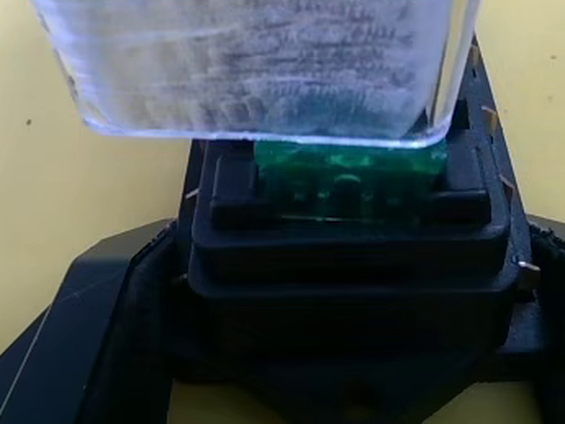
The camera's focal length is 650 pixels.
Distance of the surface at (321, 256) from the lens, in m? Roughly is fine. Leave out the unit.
0.07
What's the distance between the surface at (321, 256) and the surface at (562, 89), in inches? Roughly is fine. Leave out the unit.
3
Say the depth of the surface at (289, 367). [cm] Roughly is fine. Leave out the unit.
8
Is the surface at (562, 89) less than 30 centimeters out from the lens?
Yes
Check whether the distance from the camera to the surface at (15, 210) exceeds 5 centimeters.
Yes
